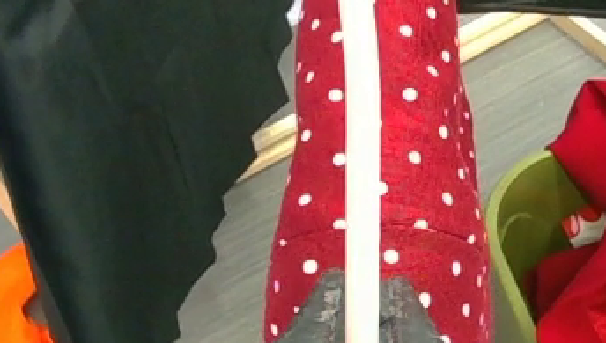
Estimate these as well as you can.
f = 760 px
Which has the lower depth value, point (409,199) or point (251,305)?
Point (409,199)
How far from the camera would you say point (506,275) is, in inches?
18.4 inches
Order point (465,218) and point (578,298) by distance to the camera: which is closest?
Point (465,218)
